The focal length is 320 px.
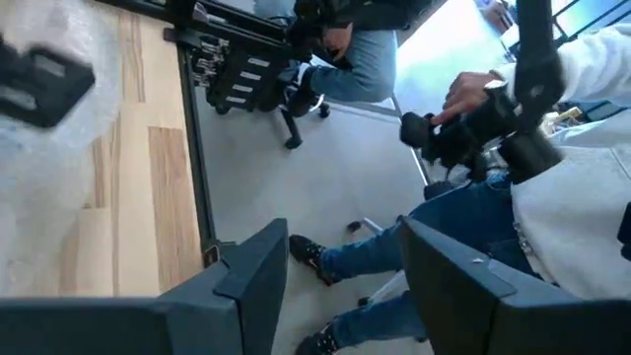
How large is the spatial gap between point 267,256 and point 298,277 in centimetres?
134.6

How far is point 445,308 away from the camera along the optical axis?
7.7cm

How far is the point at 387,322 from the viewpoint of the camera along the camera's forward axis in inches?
43.27

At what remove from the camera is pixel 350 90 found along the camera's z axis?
4.330 ft

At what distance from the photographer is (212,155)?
1.392m

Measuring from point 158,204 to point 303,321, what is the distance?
1.051 metres

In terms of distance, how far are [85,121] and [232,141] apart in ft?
3.623

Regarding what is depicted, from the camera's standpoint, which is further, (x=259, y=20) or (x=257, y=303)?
(x=259, y=20)

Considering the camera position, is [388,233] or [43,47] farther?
[388,233]

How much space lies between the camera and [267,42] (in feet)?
2.084

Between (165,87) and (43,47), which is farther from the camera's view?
(165,87)

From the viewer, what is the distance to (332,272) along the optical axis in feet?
4.289

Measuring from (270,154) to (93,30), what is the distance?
1.134 meters

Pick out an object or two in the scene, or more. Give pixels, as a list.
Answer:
- seated person (552, 198)

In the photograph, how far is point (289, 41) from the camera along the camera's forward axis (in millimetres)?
671

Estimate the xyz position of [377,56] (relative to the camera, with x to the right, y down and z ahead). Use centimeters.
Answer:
(22.7, -47.2, 121.3)

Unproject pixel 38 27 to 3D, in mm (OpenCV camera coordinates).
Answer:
(-361, -199, 410)

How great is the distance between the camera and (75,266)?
32.1 centimetres
